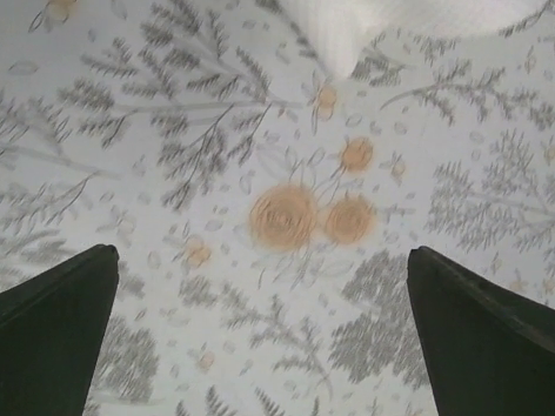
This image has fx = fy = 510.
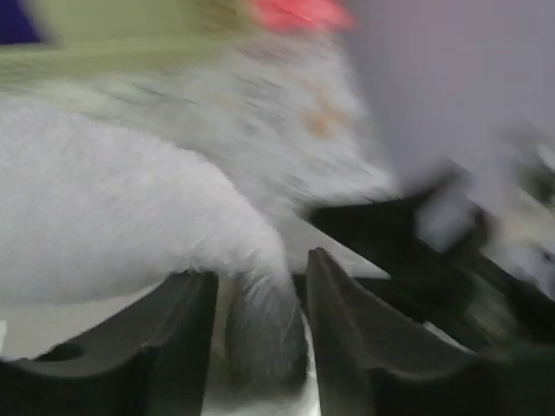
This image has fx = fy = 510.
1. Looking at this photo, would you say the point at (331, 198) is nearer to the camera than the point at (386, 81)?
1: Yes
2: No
1
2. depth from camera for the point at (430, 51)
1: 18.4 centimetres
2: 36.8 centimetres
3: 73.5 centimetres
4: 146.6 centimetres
3
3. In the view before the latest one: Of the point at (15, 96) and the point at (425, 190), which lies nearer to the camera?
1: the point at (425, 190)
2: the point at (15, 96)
2
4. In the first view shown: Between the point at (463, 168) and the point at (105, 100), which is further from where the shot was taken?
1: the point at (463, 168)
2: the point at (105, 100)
1
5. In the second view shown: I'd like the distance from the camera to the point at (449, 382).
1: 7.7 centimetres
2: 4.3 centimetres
2
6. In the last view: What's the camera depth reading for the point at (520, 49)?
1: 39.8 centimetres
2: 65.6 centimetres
2
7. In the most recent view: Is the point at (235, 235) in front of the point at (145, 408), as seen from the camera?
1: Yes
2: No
2
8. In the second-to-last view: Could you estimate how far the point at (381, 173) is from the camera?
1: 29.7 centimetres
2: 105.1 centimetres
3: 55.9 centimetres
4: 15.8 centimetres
1
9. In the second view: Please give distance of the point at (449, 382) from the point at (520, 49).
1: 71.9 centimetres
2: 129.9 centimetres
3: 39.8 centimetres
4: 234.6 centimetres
1
